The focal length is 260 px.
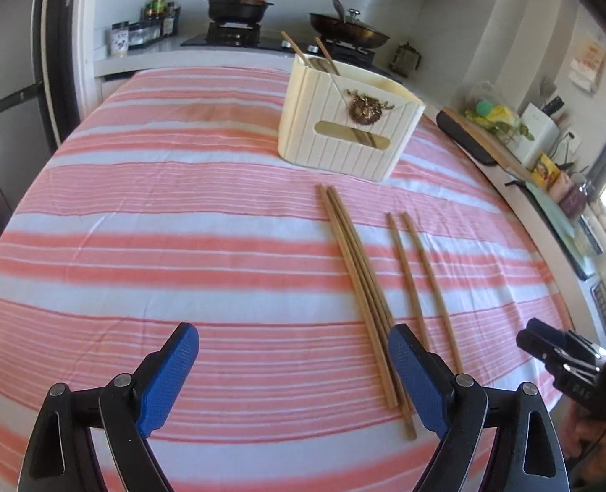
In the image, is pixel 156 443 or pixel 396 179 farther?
pixel 396 179

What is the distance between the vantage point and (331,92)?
0.243m

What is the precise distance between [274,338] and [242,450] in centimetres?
8.2

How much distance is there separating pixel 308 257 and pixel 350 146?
0.159 m

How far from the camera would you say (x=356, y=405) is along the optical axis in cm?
15.4

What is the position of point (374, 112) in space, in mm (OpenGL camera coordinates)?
(82, 151, -258)

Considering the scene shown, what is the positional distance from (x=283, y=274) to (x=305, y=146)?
0.549 ft

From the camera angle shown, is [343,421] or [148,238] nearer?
[343,421]

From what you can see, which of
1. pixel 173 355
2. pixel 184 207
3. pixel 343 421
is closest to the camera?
pixel 173 355

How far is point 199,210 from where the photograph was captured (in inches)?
9.03

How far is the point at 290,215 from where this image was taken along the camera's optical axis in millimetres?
254

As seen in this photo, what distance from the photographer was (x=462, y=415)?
0.052 meters

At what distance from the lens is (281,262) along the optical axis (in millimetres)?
217

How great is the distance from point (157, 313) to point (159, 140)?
24.2cm

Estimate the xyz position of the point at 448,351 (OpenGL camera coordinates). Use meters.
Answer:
(0.137, -0.096, -0.199)

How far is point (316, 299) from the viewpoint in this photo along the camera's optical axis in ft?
0.665

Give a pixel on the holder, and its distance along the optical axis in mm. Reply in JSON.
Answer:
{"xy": [348, 133], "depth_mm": 284}

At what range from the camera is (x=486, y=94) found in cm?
69.9
